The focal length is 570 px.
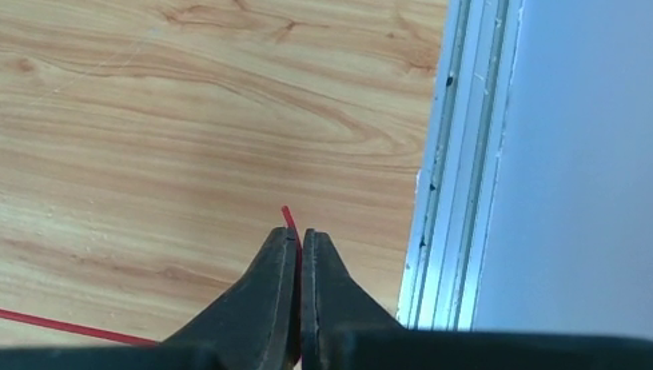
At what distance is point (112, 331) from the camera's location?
349 millimetres

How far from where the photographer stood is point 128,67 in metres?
0.360

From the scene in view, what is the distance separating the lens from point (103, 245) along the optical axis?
351mm

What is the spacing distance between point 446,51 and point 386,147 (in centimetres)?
8.0

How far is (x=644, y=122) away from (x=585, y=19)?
0.313 feet

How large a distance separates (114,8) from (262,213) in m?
0.163

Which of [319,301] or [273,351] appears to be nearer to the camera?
[273,351]

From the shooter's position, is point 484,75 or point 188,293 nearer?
point 188,293

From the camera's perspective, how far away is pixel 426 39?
1.269 feet

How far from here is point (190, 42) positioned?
0.366m

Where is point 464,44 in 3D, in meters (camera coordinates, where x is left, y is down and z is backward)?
(-0.095, -0.097, -0.401)

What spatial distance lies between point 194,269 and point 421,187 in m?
0.156

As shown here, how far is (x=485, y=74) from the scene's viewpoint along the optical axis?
1.346 ft

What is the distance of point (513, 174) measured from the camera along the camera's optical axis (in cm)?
40.4

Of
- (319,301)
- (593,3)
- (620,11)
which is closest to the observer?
(319,301)

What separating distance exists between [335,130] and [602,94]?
6.14 inches

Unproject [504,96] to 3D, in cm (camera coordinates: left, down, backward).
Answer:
(-12.8, -6.4, -42.0)

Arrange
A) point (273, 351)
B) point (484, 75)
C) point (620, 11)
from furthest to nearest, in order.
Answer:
point (484, 75)
point (620, 11)
point (273, 351)

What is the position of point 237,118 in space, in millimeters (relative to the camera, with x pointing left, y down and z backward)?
(58, -43, -367)

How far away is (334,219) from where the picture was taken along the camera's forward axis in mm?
371

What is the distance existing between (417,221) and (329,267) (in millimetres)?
274

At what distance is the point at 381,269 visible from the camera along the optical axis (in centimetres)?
37.3

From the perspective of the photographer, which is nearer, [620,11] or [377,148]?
[620,11]
